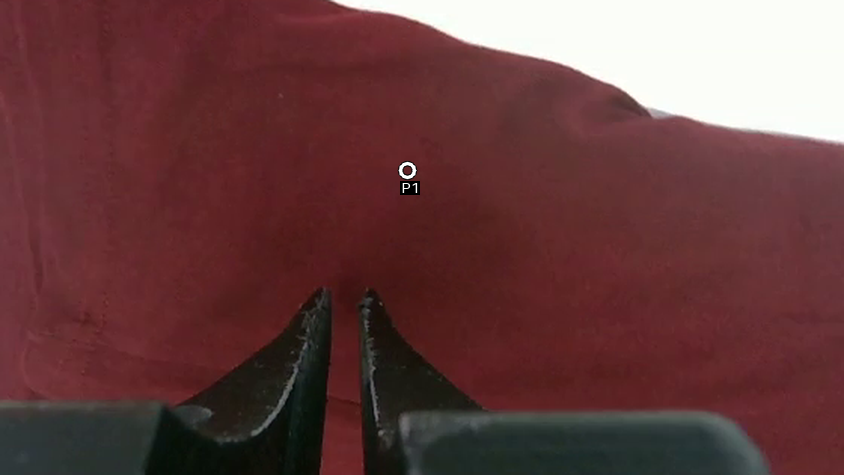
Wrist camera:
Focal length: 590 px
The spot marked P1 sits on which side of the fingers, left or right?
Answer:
right
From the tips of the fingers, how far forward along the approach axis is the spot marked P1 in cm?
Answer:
3.2
